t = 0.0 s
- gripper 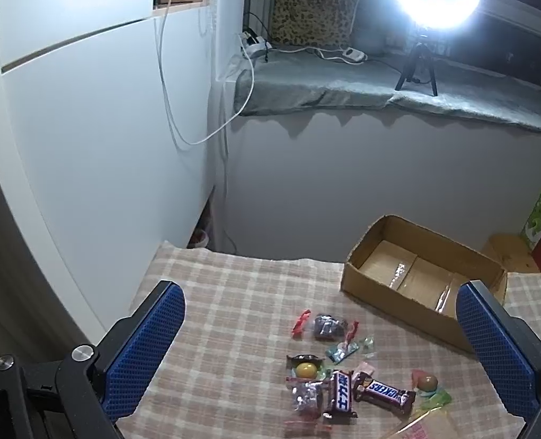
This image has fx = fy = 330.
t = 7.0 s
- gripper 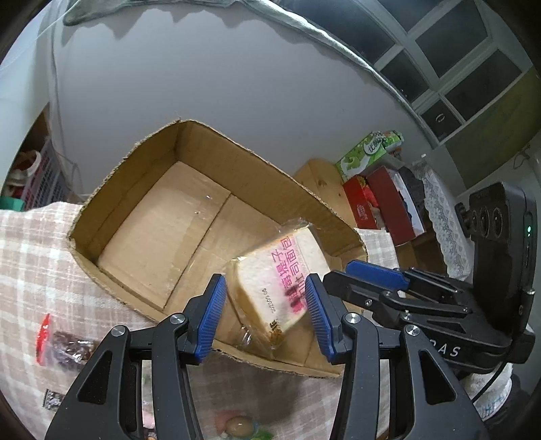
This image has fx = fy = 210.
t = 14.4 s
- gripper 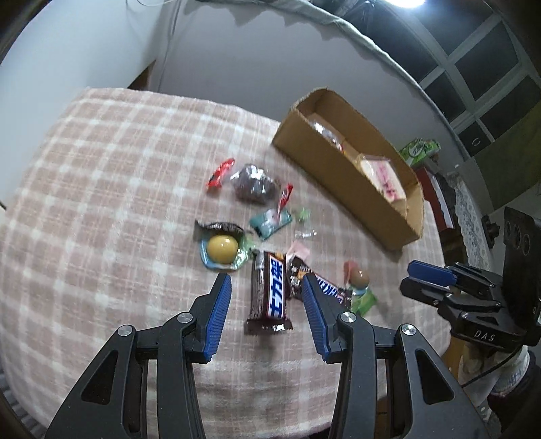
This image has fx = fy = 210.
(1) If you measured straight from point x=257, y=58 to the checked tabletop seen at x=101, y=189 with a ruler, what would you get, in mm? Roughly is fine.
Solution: Around 605 mm
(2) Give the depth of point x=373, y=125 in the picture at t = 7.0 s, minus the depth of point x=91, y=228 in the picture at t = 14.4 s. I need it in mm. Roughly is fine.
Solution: 514 mm
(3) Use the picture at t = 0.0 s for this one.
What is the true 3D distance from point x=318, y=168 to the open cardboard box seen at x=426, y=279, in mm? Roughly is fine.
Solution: Around 481 mm
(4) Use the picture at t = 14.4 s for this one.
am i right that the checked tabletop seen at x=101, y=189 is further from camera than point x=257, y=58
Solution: No
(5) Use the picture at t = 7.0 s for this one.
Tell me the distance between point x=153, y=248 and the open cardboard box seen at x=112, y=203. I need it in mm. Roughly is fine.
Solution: Around 58 mm
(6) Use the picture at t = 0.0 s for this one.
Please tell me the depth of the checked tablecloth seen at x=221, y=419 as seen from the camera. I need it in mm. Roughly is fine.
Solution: Around 352 mm
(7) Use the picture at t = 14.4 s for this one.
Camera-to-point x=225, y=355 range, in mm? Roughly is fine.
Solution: Around 149 mm
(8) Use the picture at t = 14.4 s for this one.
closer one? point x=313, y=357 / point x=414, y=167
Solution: Point x=313, y=357
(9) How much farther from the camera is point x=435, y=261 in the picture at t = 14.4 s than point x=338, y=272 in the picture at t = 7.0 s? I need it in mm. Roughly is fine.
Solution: 229 mm
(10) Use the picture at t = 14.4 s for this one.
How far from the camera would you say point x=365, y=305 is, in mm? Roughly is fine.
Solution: Around 225 mm
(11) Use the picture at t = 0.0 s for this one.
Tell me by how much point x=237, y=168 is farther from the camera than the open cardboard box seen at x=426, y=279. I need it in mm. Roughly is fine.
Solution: Around 417 mm
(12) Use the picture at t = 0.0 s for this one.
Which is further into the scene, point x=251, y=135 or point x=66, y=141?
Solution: Point x=251, y=135
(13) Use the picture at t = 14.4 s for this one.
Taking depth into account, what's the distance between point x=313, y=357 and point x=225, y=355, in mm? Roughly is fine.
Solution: Around 91 mm
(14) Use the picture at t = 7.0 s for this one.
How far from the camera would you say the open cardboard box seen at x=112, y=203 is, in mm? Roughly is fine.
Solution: Around 140 mm
